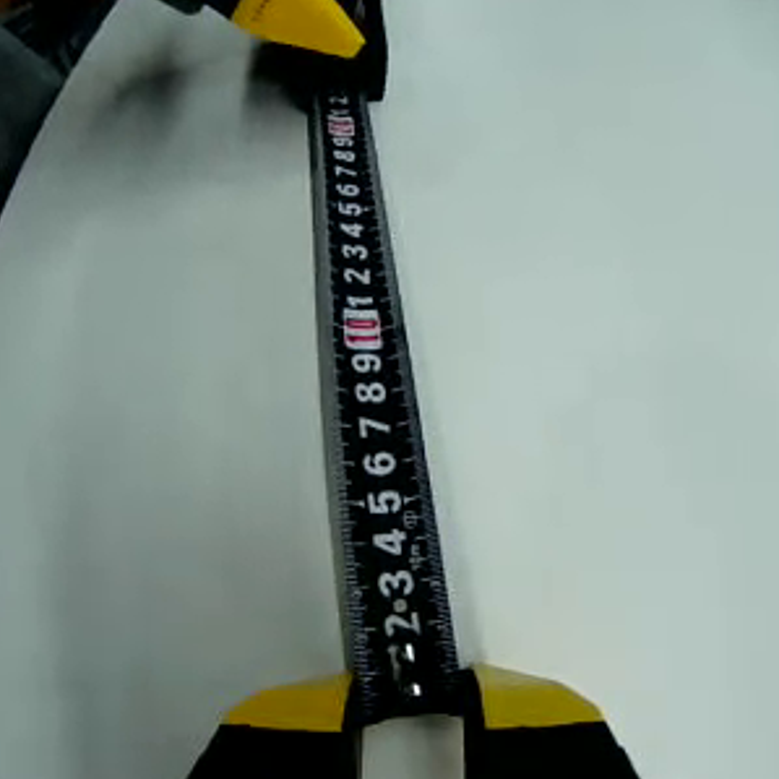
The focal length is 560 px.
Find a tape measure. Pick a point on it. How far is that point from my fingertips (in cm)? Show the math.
Where the fingertips would meet: pixel (412, 667), depth ≈ 12.5 cm
Tape measure: pixel (394, 600), depth ≈ 11.9 cm
Ahead = object depth - fingertip depth = 11.9 - 12.5 = -0.6 cm
Right of the fingertips ≈ -0.4 cm
Down from the fingertips ≈ -2.0 cm
Distance = √(ahead² + right² + down²) = √((-0.6)² + (-0.4)² + (-2.0)²) = 2.1 cm
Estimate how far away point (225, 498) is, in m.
0.148
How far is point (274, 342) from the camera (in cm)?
16.7
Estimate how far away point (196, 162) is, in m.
0.207
